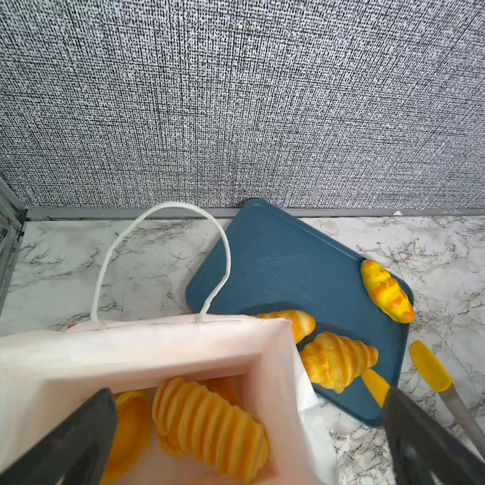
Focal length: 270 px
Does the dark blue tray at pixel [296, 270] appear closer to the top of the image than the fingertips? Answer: Yes.
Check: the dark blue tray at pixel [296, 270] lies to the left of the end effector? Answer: No.
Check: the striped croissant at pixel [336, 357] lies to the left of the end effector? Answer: No.
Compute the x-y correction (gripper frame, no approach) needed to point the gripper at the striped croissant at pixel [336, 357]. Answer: The gripper should go 13.5 centimetres to the right and 21.8 centimetres down.
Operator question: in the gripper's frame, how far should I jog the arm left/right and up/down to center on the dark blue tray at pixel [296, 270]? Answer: In the gripper's frame, pointing the fingers straight at the dark blue tray at pixel [296, 270] calls for a shift of 10.3 centimetres to the right and 18.1 centimetres down.
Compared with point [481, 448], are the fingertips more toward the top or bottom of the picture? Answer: The fingertips are nearer the top of the picture than point [481, 448].
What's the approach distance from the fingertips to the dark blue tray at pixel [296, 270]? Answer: Something like 37.2 centimetres.
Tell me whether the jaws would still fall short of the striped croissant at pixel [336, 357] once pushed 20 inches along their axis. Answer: No.
